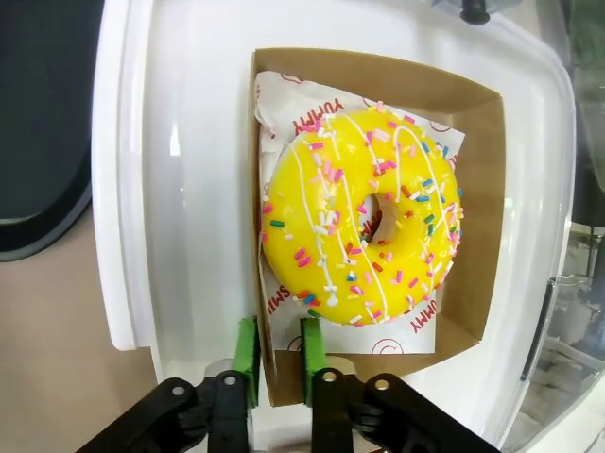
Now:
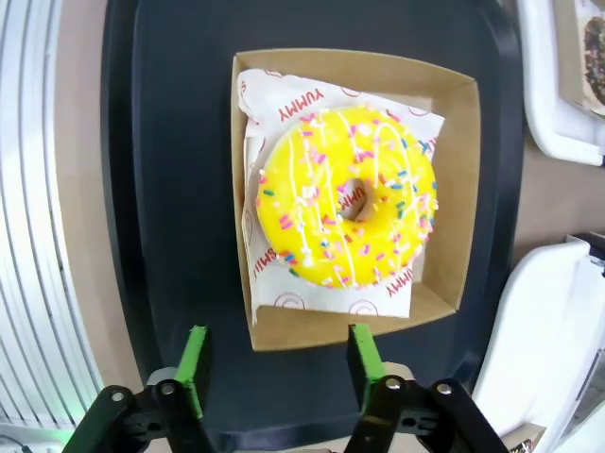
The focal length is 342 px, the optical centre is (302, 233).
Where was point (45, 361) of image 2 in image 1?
out of view
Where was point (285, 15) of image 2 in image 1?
out of view
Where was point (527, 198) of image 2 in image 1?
out of view
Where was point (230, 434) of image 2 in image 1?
out of view
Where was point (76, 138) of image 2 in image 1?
out of view
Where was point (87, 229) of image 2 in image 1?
out of view
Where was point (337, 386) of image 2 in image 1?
out of view
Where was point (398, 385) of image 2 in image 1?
on the gripper
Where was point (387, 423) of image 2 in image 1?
on the gripper
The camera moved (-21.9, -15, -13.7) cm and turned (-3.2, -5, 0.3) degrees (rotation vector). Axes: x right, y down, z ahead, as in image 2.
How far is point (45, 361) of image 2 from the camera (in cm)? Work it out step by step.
Same point in image 1: out of view, so can't triangulate
Depth: about 29.8 cm
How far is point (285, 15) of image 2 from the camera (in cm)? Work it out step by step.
Same point in image 1: out of view, so can't triangulate
Depth: about 15.9 cm
